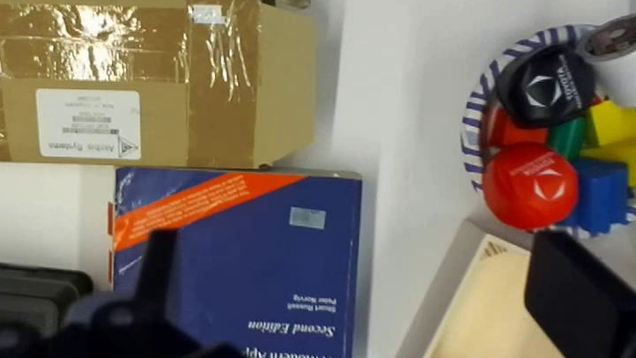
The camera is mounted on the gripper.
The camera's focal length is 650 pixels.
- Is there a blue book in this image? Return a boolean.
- true
